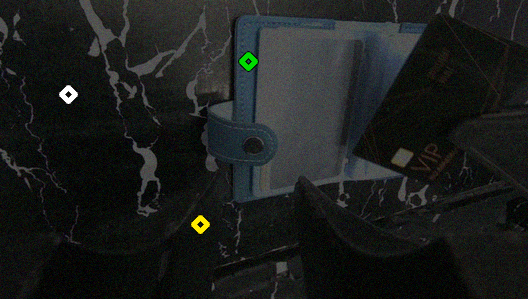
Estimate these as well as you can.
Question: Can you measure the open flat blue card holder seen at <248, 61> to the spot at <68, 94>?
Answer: About 8.2 cm.

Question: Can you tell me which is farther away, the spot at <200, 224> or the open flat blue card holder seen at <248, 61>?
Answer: The open flat blue card holder seen at <248, 61>.

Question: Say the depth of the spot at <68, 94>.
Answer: About 13.2 cm.

